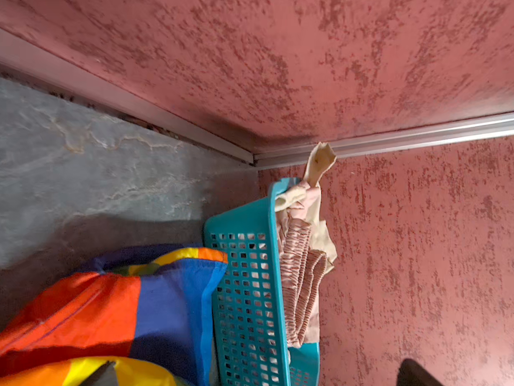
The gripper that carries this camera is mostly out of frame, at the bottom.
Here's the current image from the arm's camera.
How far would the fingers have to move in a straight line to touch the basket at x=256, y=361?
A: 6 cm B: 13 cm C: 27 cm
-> C
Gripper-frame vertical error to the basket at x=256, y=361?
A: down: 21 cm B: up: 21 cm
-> A
